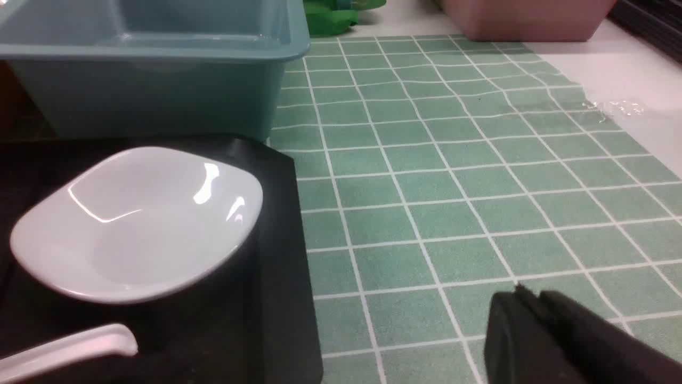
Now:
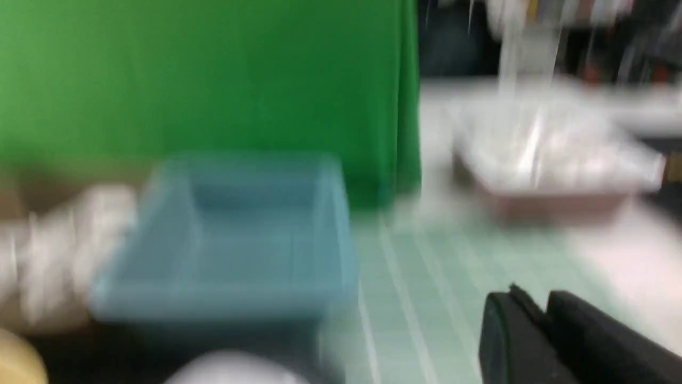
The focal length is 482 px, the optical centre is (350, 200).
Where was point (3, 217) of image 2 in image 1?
out of view
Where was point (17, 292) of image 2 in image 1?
out of view
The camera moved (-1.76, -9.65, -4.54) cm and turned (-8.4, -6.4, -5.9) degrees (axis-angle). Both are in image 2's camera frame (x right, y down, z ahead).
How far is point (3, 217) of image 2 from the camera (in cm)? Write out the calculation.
Same point in image 1: out of view, so can't triangulate
Estimated depth: about 40.2 cm
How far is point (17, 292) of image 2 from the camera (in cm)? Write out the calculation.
Same point in image 1: out of view, so can't triangulate
Estimated depth: about 34.4 cm
